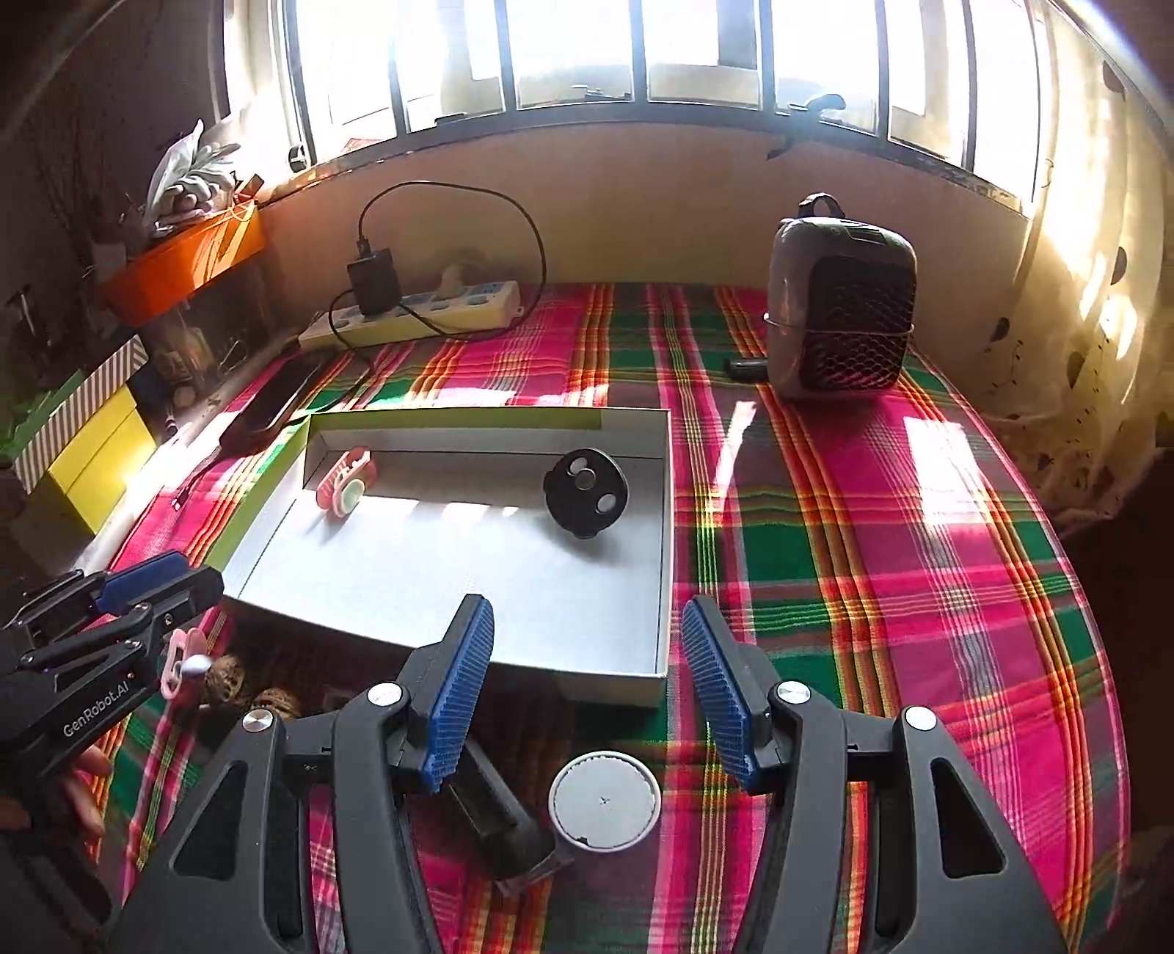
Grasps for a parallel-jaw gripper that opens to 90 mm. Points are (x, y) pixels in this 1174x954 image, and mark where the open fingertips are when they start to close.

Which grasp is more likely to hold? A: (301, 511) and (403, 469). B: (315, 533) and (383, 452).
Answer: A

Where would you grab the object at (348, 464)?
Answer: [[311, 489], [396, 490]]

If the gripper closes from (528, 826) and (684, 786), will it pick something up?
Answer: Yes

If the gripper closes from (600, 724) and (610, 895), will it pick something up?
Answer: Yes

